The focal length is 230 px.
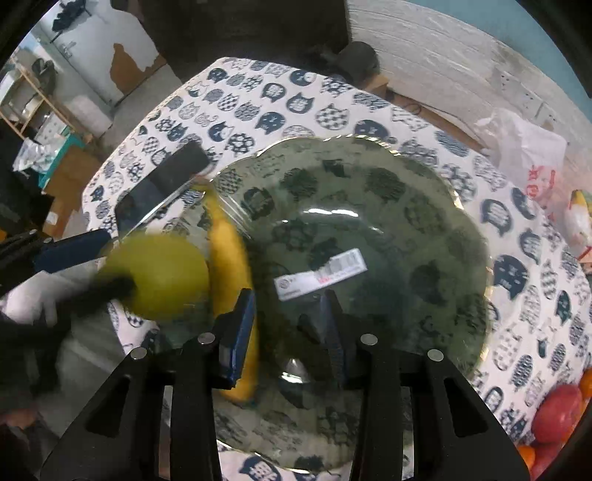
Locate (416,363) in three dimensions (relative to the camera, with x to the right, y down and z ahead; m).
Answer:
(0.047, 0.044, 0.063)

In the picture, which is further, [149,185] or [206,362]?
[149,185]

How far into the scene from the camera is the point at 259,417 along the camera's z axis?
0.472 ft

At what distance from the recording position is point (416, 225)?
172mm

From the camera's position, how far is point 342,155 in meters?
0.210

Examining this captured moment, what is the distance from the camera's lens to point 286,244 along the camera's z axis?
7.94 inches

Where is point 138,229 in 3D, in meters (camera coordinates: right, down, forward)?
(-0.186, -0.012, 0.246)

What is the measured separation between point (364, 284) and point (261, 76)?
31.5 cm

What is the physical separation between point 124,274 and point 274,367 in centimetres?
13.2

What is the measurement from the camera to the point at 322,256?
188mm

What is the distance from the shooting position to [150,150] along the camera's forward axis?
297mm

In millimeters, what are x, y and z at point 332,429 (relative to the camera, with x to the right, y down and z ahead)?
(34, 142, 125)

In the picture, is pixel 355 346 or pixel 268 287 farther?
pixel 268 287

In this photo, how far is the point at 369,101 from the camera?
20.7 centimetres

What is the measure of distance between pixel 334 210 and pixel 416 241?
77 mm

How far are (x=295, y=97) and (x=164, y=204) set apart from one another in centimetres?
21.4

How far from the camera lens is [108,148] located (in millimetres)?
1146

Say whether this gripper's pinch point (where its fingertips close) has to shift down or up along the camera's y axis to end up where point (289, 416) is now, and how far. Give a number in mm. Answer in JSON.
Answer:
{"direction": "down", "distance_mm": 103}

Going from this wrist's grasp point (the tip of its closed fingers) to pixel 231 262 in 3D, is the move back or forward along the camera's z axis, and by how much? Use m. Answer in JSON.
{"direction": "forward", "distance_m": 0.024}

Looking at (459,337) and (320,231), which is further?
(320,231)

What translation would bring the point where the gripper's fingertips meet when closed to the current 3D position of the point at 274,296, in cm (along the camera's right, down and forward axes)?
(-1.1, 1.1, 5.8)

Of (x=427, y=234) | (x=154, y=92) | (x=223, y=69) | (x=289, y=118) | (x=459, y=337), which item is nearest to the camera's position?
(x=459, y=337)

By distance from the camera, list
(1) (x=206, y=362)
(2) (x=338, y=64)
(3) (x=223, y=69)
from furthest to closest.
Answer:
1. (2) (x=338, y=64)
2. (3) (x=223, y=69)
3. (1) (x=206, y=362)

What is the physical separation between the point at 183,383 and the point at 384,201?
0.637ft

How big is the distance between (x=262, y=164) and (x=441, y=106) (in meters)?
0.721

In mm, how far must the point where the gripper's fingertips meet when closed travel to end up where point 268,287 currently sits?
65

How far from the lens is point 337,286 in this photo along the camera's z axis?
0.575ft
